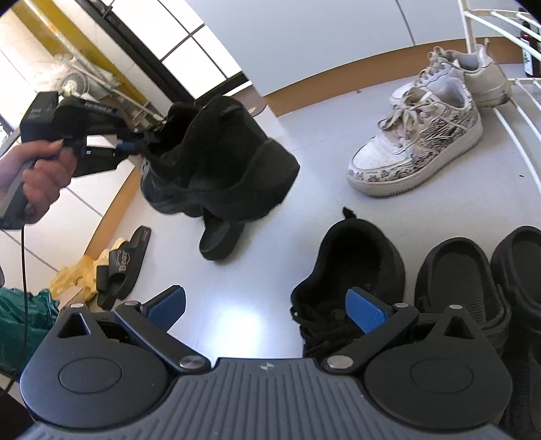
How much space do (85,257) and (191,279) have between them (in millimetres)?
614

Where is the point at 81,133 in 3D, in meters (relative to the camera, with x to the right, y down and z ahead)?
(-0.206, -0.106, 0.210)

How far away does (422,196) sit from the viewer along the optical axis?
0.342 meters

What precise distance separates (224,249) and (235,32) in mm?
584

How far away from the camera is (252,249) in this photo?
48.4cm

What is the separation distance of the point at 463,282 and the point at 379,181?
0.207 meters

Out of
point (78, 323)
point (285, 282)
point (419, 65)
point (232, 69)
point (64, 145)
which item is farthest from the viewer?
point (232, 69)

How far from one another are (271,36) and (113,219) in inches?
43.64

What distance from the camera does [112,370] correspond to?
0.150 ft

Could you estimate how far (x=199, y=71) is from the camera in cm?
116.9

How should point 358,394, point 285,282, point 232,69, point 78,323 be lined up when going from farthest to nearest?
point 232,69 → point 285,282 → point 78,323 → point 358,394

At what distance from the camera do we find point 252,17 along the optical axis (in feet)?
1.613

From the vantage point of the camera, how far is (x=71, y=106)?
181 millimetres

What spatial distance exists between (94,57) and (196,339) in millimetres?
1668

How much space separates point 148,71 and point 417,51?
136.3cm

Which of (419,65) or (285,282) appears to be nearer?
(285,282)

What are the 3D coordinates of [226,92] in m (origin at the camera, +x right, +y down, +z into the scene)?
(-0.223, -0.755, 1.240)

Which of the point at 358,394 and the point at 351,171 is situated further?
the point at 351,171

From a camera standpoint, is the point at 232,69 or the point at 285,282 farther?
the point at 232,69

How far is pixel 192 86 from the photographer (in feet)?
4.109

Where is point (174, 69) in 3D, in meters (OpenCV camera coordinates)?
(-0.528, -0.910, 1.163)

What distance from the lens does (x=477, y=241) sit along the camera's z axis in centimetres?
25.5

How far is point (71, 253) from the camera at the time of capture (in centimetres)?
90.9
